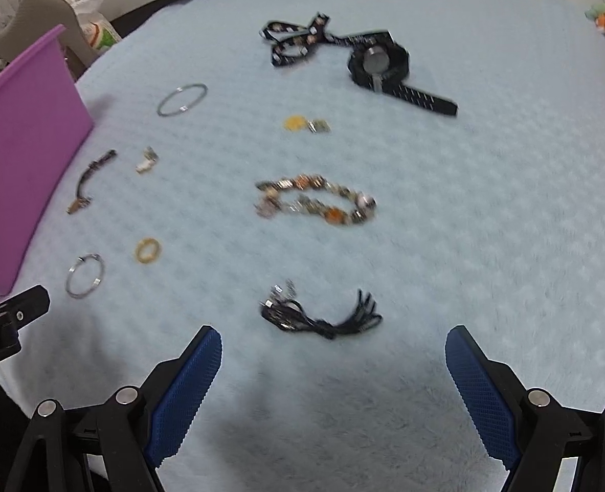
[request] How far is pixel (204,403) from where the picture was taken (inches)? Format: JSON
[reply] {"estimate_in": 6.5}
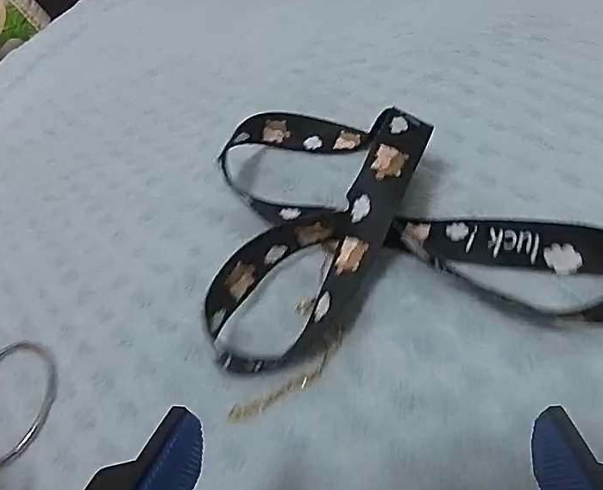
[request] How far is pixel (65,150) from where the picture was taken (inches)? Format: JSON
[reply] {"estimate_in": 15.0}
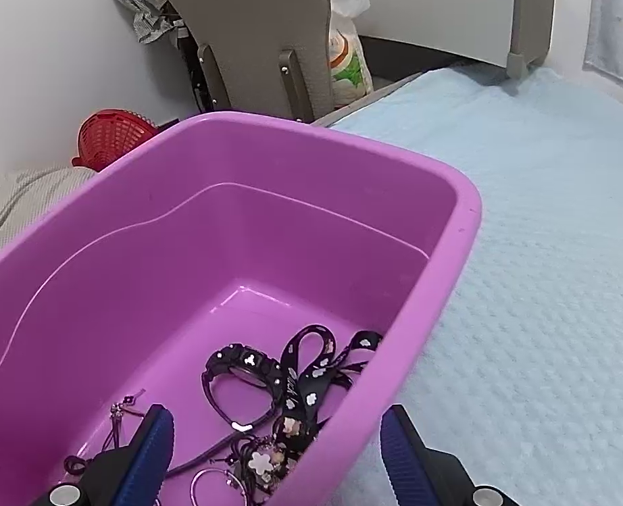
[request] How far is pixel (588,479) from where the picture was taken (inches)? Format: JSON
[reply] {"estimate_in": 10.1}
